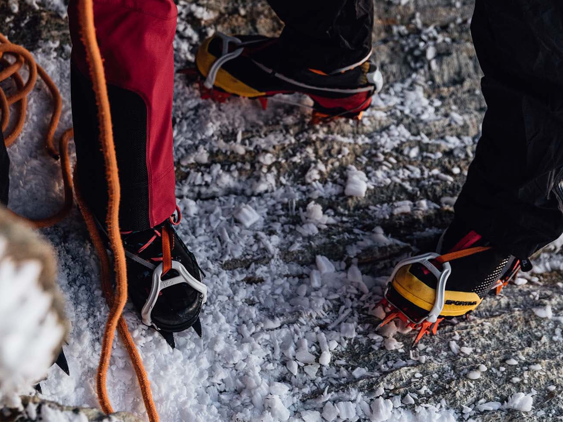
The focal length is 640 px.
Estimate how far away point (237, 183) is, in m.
1.032
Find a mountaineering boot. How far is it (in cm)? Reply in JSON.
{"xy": [278, 77], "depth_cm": 105.6}
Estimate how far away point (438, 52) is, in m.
1.220
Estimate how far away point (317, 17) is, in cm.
96.3
